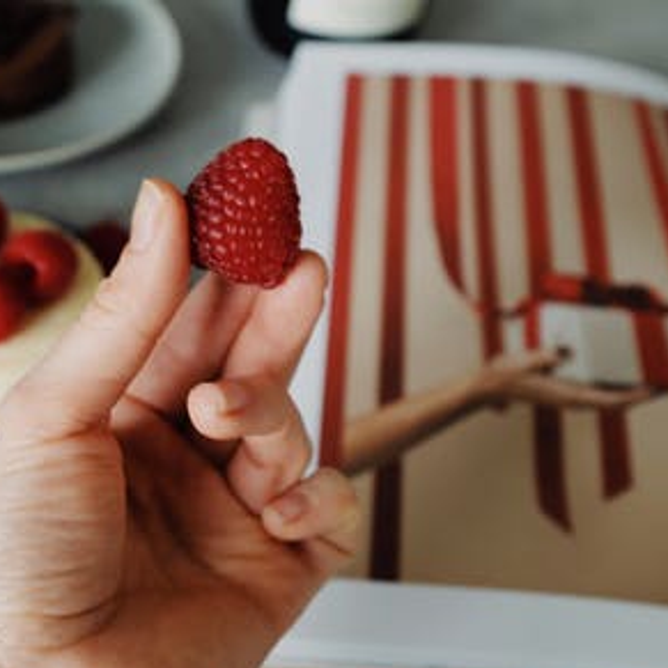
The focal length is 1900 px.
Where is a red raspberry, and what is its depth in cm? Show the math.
Location: (246, 214)
Edges: (244, 141), (249, 283)
Span in pixels = √((249 - 244)² + (283 - 141)²) = 142 px
Physical span ≈ 3.1 cm
Distance = focal length · physical span / span in pixels = 1900 · 3.1 / 142 = 41.5 cm
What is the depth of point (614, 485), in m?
0.530
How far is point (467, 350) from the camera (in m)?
0.566
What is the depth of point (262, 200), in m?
0.404
